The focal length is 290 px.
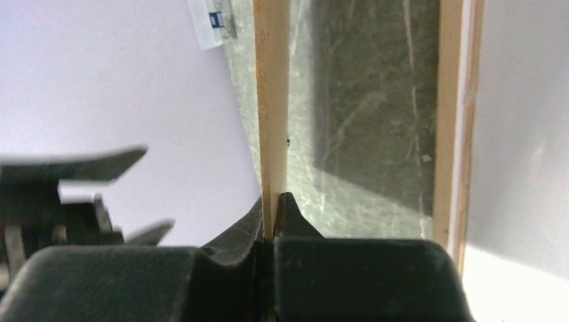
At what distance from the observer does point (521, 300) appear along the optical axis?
8.52 inches

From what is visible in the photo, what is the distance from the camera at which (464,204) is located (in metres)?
0.229

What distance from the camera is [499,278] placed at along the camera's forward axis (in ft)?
0.740

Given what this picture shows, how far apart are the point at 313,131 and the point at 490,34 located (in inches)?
10.07

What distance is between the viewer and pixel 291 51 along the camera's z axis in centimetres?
39.5

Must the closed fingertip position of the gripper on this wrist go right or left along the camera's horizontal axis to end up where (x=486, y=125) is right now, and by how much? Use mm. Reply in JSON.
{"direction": "right", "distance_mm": 140}

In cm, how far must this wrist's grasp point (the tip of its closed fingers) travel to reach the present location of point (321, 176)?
29.4

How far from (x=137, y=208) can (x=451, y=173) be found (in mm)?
651

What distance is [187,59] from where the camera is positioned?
64.0 centimetres

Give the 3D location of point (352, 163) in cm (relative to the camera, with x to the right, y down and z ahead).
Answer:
(7.6, 0.4, 35.3)

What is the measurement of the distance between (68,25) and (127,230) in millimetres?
432

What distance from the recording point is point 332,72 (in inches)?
13.02

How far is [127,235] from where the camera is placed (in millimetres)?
660

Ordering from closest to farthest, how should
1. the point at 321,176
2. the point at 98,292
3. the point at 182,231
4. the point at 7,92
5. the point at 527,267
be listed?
the point at 98,292 < the point at 527,267 < the point at 321,176 < the point at 7,92 < the point at 182,231

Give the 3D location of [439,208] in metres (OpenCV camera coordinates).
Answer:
(0.125, 0.040, 0.240)

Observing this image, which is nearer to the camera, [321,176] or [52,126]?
[321,176]

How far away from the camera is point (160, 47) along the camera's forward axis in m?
0.613

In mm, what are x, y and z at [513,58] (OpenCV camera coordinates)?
(133, -60, 171)

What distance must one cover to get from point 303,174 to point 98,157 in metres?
0.293

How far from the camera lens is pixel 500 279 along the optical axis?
22.6cm

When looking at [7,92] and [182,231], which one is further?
[182,231]

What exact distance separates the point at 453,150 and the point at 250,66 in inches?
16.38

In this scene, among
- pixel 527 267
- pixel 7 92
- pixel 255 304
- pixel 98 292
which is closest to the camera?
pixel 98 292

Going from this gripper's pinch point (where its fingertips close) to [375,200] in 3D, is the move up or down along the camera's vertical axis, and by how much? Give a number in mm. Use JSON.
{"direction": "down", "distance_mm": 28}

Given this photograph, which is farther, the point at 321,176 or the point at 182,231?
the point at 182,231

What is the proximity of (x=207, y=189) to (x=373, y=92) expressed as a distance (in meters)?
0.542

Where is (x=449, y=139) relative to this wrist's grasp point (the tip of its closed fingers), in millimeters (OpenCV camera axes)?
(122, -33, 60)
